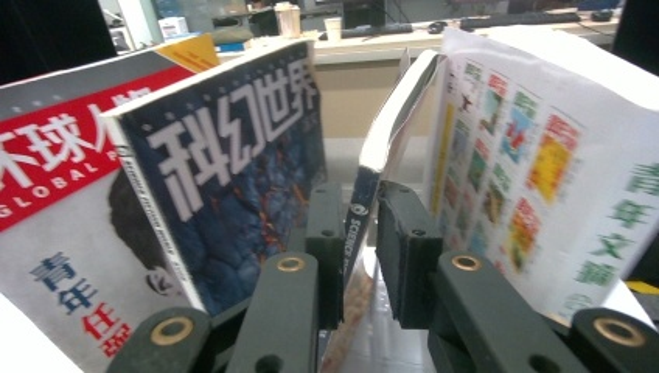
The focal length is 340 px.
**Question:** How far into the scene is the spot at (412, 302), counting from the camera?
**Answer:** 8.0 centimeters

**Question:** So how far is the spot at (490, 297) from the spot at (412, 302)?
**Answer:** 2.3 centimeters

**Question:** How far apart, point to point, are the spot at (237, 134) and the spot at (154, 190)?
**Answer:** 5.9 centimeters

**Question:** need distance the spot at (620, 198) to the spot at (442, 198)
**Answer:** 17.1 centimeters

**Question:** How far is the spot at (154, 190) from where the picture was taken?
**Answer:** 13.8 centimeters

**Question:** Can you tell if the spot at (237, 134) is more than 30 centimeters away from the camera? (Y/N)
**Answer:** N

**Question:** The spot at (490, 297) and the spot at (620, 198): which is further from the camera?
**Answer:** The spot at (620, 198)

